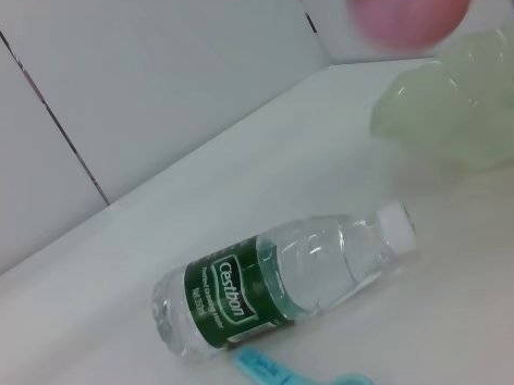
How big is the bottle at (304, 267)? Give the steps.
Real size ~ 17.6 cm
Opposite edges: (156, 327), (411, 225)
Size in pixels = sqrt((411 - 156)**2 + (327 - 225)**2) = 275 px
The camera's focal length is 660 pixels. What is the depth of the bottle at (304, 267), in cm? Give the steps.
Depth = focal length * real size / size in pixels = 660 * 17.6 / 275 = 42.2 cm
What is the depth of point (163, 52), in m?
0.939
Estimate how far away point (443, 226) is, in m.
0.461
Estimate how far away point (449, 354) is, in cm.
34.6
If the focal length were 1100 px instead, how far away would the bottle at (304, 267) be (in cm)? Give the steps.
Depth = focal length * real size / size in pixels = 1100 * 17.6 / 275 = 70.4 cm
